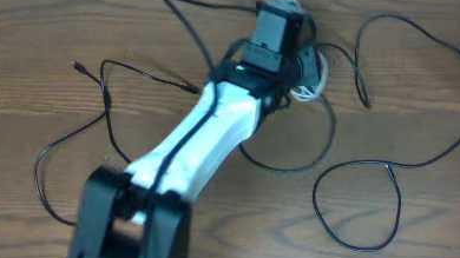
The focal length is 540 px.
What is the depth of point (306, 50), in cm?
76.7
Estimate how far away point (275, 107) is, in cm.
65.3
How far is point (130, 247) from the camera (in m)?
0.49
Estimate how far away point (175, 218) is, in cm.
44.8
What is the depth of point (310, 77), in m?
0.78
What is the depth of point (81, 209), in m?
0.47
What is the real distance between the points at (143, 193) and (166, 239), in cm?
5.1
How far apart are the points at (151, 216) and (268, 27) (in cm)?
29.3
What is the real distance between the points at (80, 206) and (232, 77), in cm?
22.8
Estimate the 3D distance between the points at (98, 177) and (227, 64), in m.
0.23
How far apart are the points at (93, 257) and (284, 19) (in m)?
0.34
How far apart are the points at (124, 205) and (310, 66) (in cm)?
37.1
